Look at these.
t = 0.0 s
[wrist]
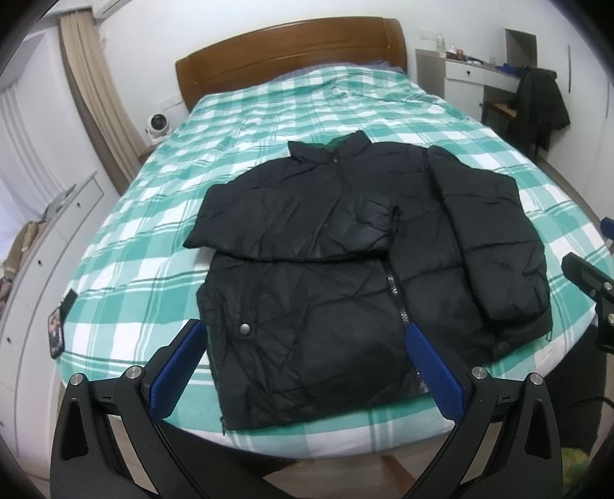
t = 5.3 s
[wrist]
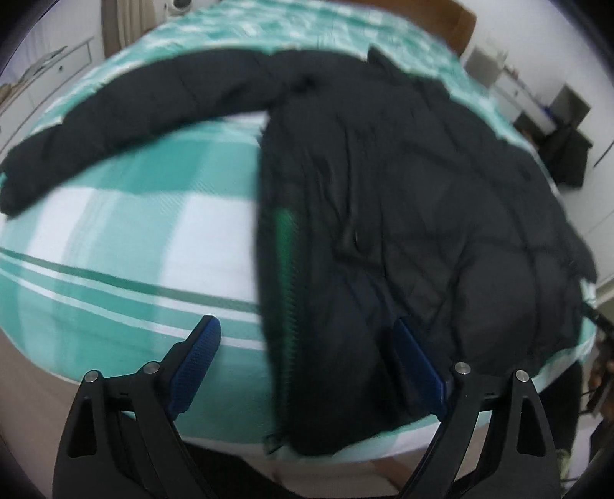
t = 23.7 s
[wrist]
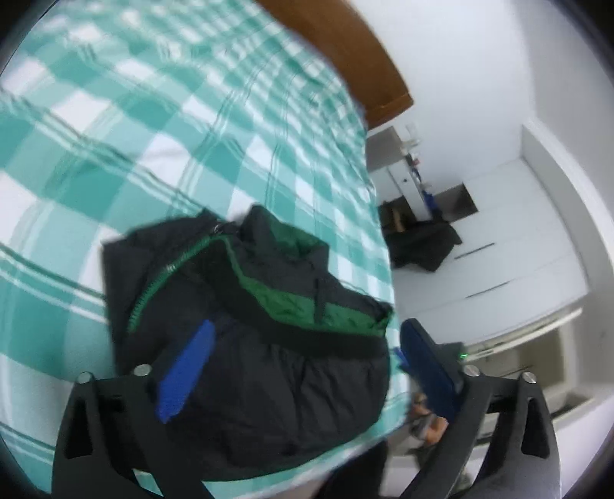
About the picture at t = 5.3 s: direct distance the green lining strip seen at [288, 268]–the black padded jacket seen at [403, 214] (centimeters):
10
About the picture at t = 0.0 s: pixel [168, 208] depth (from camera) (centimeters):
59
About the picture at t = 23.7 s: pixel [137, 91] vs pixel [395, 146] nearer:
pixel [137, 91]
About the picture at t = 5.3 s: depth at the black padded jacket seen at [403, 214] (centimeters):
17
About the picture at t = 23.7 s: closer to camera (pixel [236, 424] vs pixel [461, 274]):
pixel [236, 424]
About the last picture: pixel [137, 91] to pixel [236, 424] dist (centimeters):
50
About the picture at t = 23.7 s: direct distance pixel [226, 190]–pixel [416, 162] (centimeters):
221
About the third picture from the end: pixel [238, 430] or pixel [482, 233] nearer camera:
pixel [238, 430]
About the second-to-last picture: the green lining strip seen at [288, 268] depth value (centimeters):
13
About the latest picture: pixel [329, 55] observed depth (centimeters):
124
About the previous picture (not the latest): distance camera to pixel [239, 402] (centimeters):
12
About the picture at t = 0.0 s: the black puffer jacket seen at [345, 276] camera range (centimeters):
29
